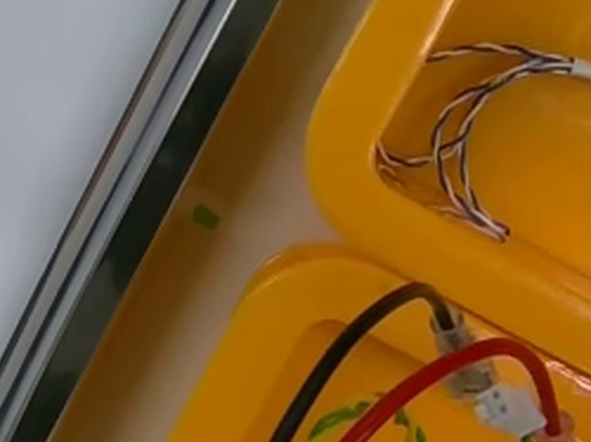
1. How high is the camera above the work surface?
28 cm
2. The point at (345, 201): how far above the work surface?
7 cm
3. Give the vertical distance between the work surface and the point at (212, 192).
0 cm
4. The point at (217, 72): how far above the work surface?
3 cm
